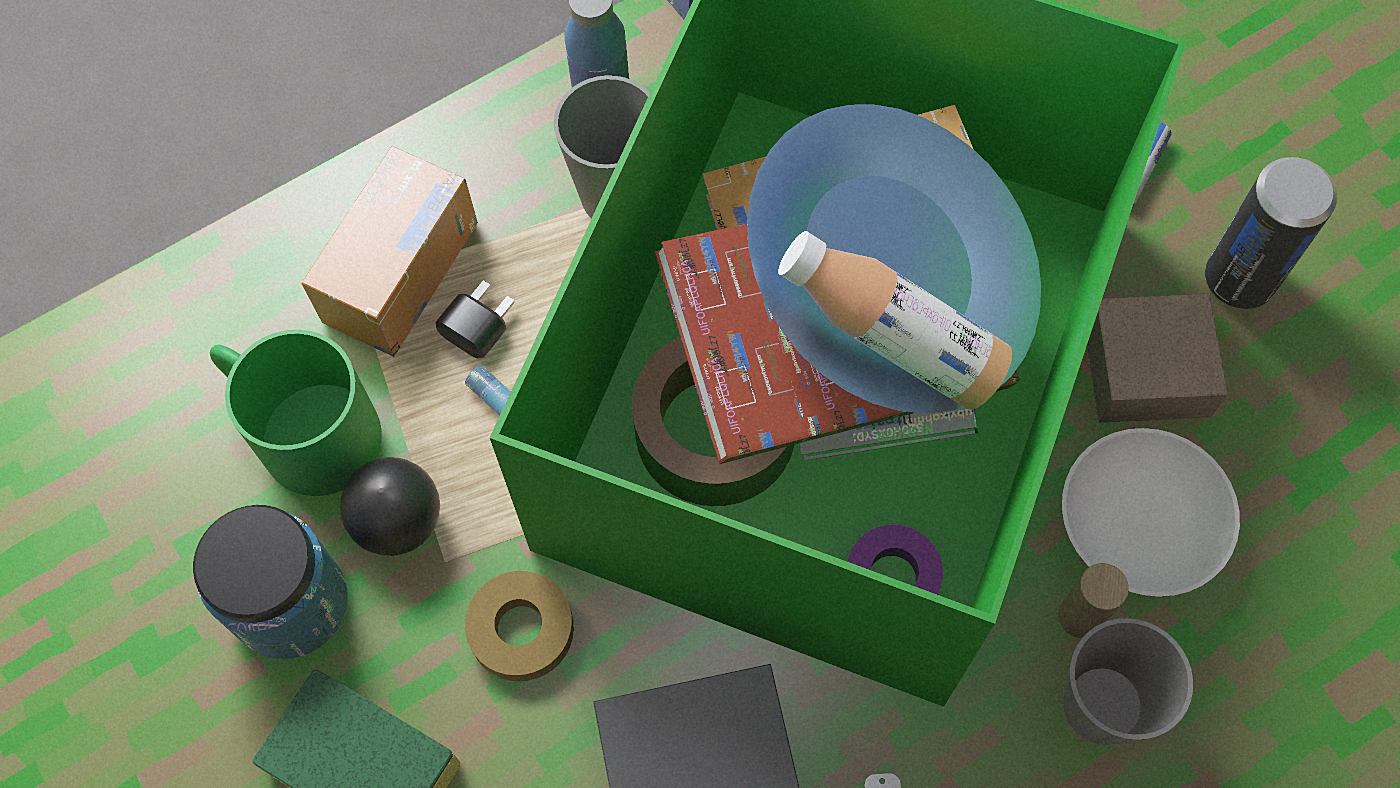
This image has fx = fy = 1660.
(1) How far is the jar at (270, 581) from where the picture was taken, in centimetres?
Solution: 103.1
(2) What distance is the can at (1270, 232) from the camera at, in centimetres?
Solution: 110.5
(3) Need depth of the mug at (299, 407) from the camera. Give it in centimetres.
Solution: 118.3
(4) Where along the depth axis is pixel (1081, 468), counting from the camera, in centimetres?
Solution: 113.7
(5) Distance of pixel (599, 624) from the lens, in centimetres?
Solution: 112.4
(6) how far between the mug at (299, 407) and the jar at (270, 581)
Give it in centimetres.
Solution: 18.6
(7) I want to know how far pixel (375, 549) is from the camera. Give it in centimetres.
Solution: 110.5
(8) Is it more than 70 centimeters from the camera to pixel (854, 57)?
Solution: yes
